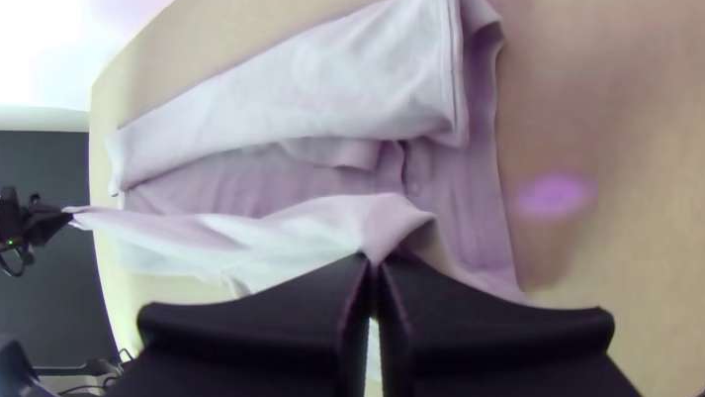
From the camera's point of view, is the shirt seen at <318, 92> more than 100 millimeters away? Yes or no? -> Yes.
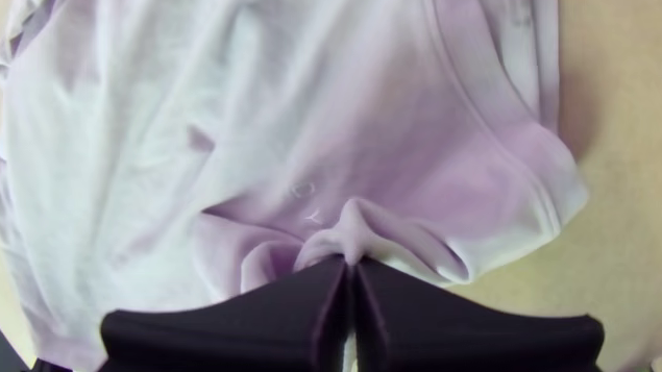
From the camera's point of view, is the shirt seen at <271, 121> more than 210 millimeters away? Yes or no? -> No.
